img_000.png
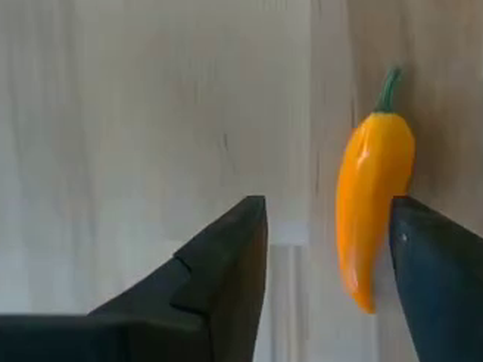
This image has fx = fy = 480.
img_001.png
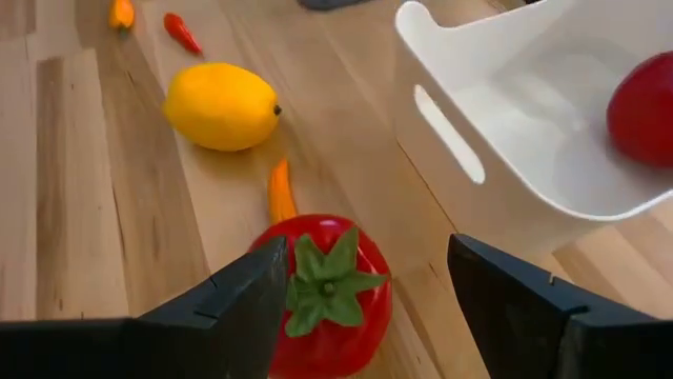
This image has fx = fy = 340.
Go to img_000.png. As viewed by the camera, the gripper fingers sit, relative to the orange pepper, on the left.
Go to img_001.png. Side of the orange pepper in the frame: left.
